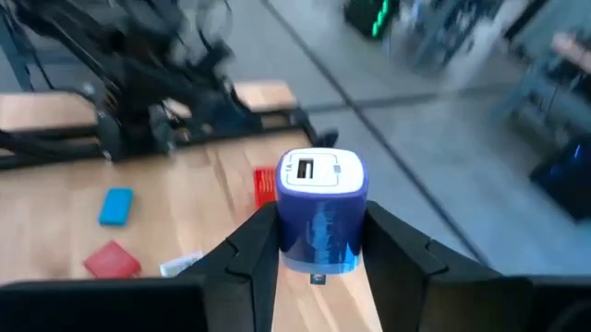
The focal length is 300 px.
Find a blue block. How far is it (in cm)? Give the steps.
Pixel: (120, 195)
Endpoints: (111, 225), (120, 188)
Span in pixels = sqrt((120 - 111)^2 + (225 - 188)^2) = 38 px
Actual span ≈ 6.2 cm
Depth = focal length * actual span / span in pixels = 300 * 6.2 / 38 = 48.9 cm
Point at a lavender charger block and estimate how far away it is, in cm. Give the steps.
Pixel: (320, 181)
Endpoints: (322, 148), (322, 274)
Span in pixels = 274 - 148 = 126 px
Actual span ≈ 4.2 cm
Depth = focal length * actual span / span in pixels = 300 * 4.2 / 126 = 10.0 cm
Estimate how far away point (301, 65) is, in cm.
268.4
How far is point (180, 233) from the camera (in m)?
0.490
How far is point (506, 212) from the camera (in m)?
2.101
